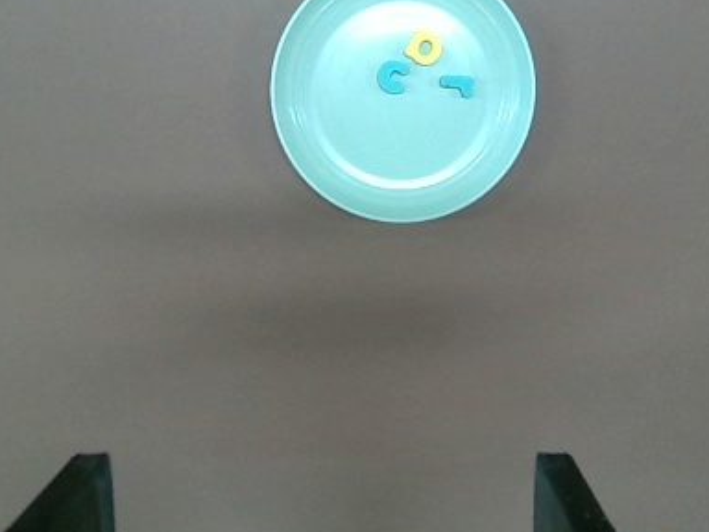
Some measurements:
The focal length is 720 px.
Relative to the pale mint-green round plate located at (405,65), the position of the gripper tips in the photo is lower.
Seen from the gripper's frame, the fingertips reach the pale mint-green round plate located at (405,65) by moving 3.5cm to the right, 12.9cm up and 39.3cm forward.
